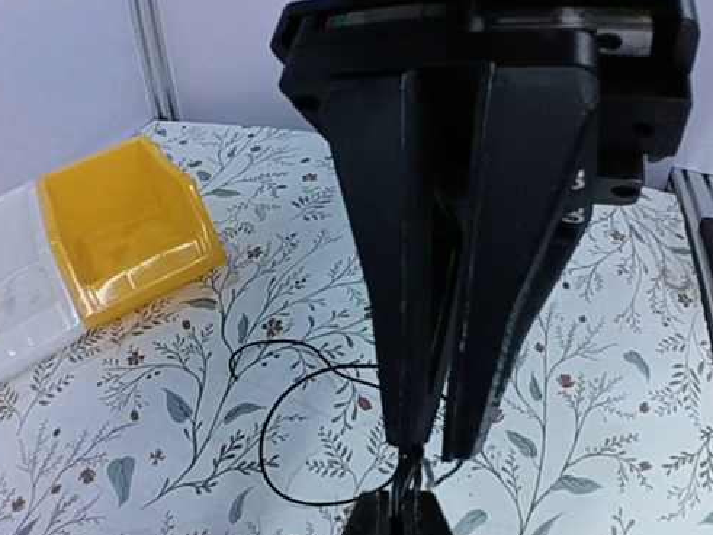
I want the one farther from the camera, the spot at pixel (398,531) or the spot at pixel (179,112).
the spot at pixel (179,112)

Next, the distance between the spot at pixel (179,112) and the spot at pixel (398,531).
approximately 30.6in

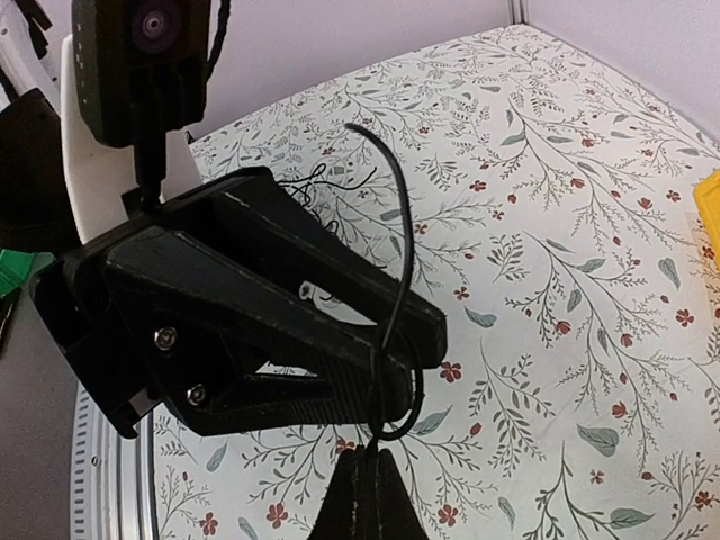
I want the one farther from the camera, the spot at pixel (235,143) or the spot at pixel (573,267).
the spot at pixel (235,143)

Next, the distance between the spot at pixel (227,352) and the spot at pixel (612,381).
approximately 10.1in

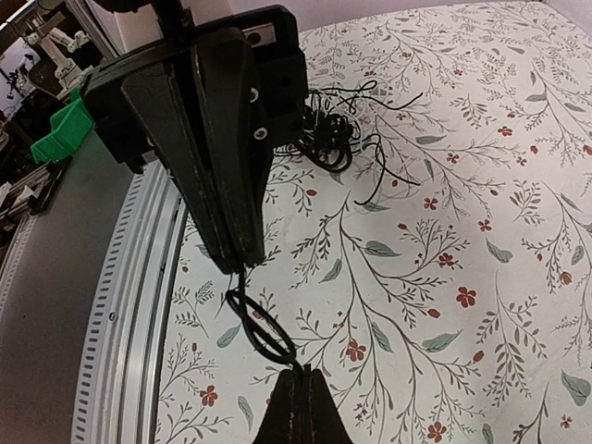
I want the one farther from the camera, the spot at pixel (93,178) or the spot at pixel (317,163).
the spot at pixel (93,178)

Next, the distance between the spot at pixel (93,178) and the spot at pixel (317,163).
approximately 17.5in

